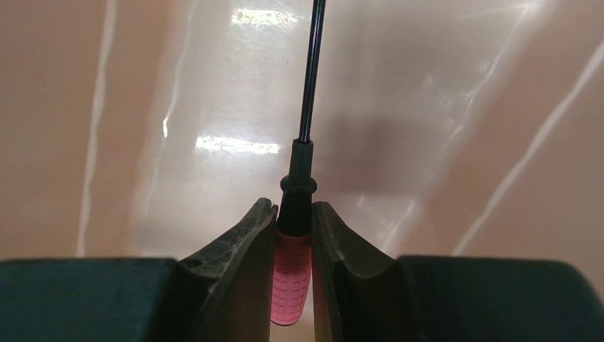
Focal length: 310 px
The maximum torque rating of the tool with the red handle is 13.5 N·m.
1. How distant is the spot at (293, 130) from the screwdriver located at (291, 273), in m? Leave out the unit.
0.077
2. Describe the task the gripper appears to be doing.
The gripper appears to be grasping or holding a screwdriver by its handle.
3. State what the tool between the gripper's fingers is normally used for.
It is normally used for turning screws to tighten or loosen them.
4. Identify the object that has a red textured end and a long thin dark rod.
It looks like a screwdriver.
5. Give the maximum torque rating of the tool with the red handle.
Its maximum torque rating is 13.5 N·m.
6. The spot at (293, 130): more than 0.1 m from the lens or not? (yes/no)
Yes.
